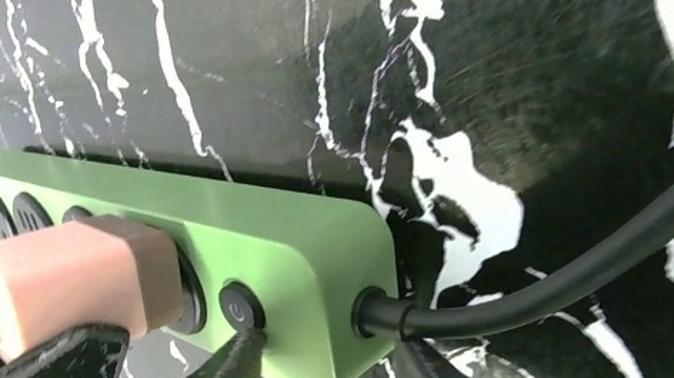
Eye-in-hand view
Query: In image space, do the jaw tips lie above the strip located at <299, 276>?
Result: No.
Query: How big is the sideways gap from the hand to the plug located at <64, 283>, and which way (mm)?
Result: 61 millimetres to the left.
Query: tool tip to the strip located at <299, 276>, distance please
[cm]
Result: About 2.9 centimetres from the strip located at <299, 276>.
